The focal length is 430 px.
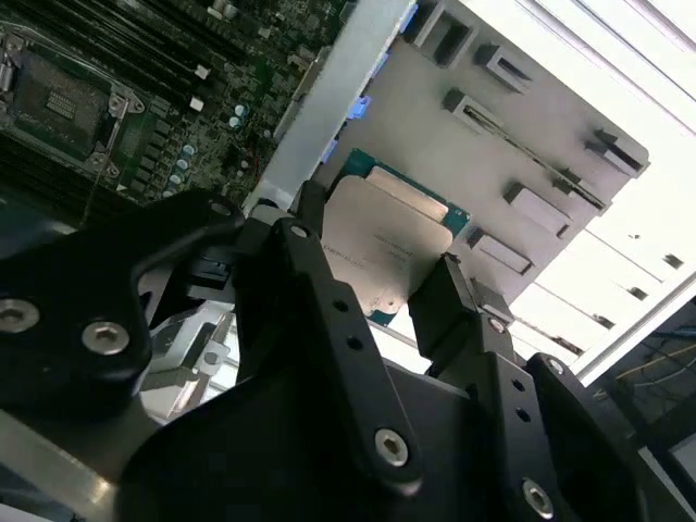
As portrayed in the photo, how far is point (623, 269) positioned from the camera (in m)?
0.38

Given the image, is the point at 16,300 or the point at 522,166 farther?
the point at 522,166

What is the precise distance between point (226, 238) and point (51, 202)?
1.051ft

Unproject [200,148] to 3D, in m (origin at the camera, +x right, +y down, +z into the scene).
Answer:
(-0.109, -0.083, 0.322)

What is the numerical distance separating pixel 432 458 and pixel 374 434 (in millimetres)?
16

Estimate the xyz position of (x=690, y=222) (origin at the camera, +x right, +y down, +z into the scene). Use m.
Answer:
(0.292, -0.031, 0.362)

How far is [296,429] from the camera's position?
0.219ft

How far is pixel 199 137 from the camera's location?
1.044 ft

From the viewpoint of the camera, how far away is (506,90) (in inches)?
12.19

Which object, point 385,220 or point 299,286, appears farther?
point 385,220

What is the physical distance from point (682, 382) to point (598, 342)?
1422 mm

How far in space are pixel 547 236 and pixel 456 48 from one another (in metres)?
0.18

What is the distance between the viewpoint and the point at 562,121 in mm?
319

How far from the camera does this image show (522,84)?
0.29m

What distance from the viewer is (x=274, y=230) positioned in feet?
0.37

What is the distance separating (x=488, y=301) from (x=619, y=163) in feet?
0.46

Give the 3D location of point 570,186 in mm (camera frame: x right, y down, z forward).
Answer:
(168, -54, 321)

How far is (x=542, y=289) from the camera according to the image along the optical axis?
392 millimetres

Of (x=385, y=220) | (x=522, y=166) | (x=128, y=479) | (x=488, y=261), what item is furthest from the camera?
(x=488, y=261)

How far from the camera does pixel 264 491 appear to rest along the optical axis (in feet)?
0.18

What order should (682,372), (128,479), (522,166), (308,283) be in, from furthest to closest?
(682,372), (522,166), (308,283), (128,479)

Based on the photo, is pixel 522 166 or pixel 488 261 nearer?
pixel 522 166
